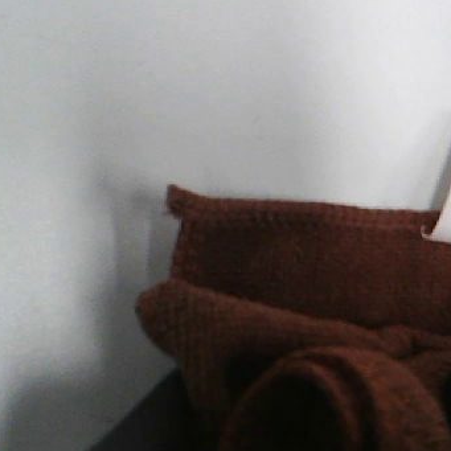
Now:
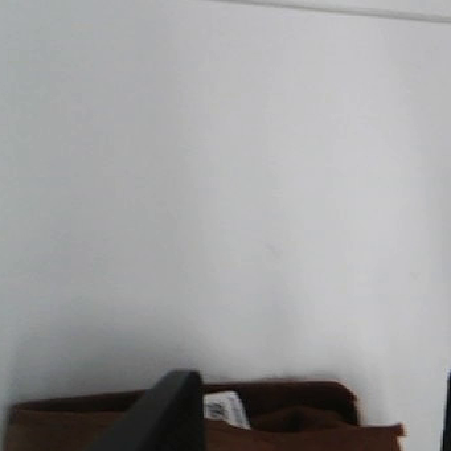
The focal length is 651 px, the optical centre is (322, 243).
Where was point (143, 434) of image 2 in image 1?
on the gripper
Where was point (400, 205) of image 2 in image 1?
out of view
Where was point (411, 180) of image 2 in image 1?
out of view
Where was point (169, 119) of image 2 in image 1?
out of view
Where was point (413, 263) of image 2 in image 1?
out of view
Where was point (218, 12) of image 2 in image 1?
out of view
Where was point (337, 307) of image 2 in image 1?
out of view
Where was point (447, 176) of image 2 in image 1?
out of view
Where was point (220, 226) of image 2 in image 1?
out of view
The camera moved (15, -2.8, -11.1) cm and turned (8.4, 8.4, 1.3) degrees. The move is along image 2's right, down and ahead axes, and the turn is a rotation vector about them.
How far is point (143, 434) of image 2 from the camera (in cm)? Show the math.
Same point in image 1: it moves with the camera, so can't triangulate
Depth: about 9.2 cm
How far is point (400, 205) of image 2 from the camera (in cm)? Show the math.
Same point in image 1: out of view, so can't triangulate
Depth: about 34.8 cm
